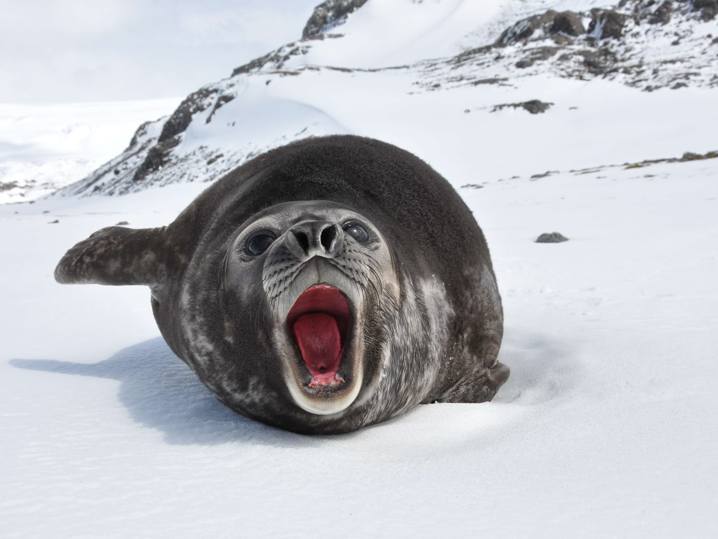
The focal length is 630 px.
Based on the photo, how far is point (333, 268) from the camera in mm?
2159

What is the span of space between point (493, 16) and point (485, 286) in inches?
2671

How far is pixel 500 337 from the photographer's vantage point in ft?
11.2

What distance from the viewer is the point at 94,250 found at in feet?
12.5

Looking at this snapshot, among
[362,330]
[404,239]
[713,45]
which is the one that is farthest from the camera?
[713,45]

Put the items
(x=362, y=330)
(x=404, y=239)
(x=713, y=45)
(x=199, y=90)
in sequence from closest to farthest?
(x=362, y=330)
(x=404, y=239)
(x=713, y=45)
(x=199, y=90)

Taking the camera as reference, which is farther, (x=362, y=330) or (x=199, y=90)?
(x=199, y=90)

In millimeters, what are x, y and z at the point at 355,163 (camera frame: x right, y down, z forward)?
(-21, -592, 3492)

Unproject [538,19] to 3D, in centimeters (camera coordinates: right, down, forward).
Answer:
(1260, -1748, 4398)

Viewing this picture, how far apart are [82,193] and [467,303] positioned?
46033mm

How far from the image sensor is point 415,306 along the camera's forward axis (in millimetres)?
2720

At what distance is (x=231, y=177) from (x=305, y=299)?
1.79 meters

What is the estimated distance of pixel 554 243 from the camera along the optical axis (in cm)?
710

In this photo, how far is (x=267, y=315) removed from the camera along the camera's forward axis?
2313 mm

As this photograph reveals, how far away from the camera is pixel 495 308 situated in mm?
3402

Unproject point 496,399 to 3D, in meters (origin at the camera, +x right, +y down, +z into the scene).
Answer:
(0.68, 0.64, 3.09)

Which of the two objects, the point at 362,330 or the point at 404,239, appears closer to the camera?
the point at 362,330

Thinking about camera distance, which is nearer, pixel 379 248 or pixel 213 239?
pixel 379 248

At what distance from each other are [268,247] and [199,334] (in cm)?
64

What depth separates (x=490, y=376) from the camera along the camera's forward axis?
3.15 meters

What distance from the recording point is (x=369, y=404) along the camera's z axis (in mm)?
2483

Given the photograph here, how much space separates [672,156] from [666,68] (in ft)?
59.0

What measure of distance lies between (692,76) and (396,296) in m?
34.2
